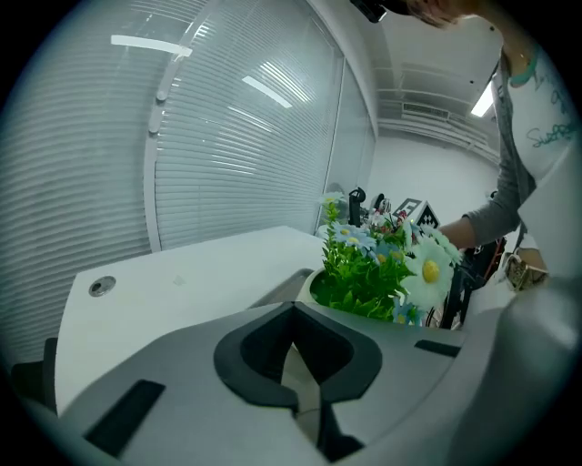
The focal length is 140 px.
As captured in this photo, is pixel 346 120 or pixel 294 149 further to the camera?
pixel 346 120

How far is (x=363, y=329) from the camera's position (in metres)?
0.07

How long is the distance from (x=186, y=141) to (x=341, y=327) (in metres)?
0.58

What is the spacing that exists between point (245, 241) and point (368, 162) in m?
2.77

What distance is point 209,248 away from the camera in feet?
1.23

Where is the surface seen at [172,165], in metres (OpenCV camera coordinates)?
(-0.377, -0.220, 0.326)

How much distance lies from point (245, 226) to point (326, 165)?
82.9 centimetres

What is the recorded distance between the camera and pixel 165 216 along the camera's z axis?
36.1cm

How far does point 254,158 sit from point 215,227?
342 mm

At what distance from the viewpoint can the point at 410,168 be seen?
2178 millimetres

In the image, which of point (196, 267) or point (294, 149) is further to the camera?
point (294, 149)

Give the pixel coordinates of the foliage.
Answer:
(368, 274)

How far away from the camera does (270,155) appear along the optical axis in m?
0.61

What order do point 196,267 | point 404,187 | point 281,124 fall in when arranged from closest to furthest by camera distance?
point 196,267, point 281,124, point 404,187

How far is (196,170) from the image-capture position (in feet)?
1.30

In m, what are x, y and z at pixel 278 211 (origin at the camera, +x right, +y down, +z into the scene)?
(-0.073, -0.135, 0.798)

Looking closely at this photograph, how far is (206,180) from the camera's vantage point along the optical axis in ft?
1.44

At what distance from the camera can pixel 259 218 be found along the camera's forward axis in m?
0.70
